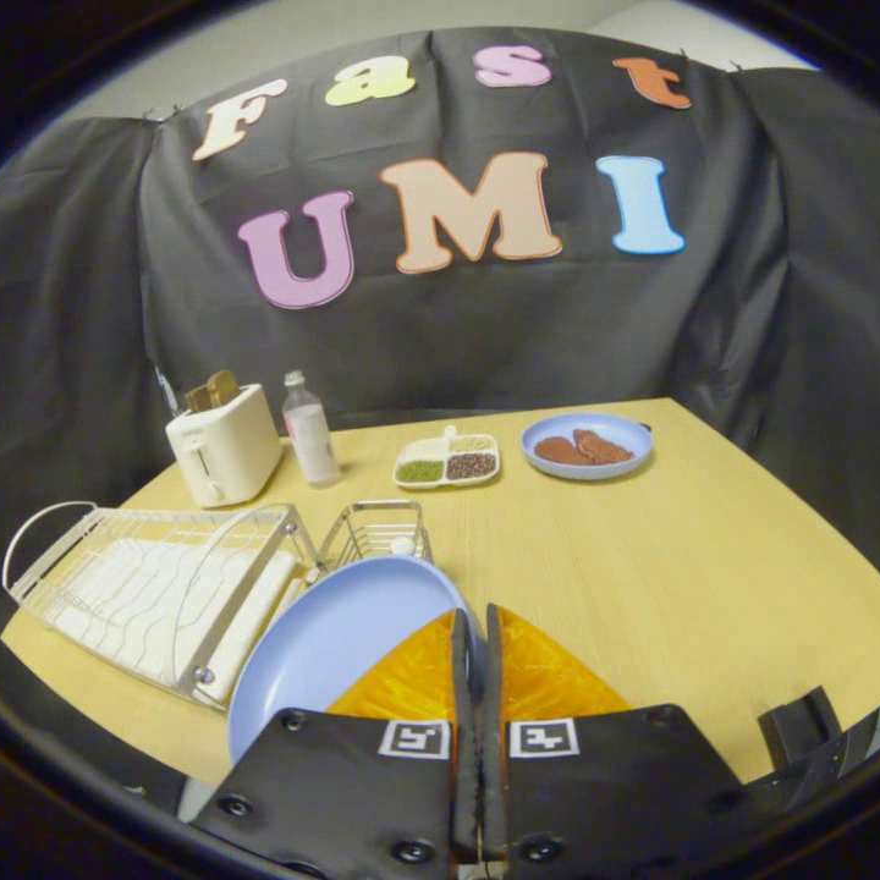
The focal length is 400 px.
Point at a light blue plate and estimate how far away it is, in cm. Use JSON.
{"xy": [617, 429], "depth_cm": 58.7}
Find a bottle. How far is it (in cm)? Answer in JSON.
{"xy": [303, 407], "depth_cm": 51.8}
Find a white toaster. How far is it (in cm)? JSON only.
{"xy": [226, 447], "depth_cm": 49.7}
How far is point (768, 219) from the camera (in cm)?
55.4
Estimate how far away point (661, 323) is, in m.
0.715
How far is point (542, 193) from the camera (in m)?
0.629
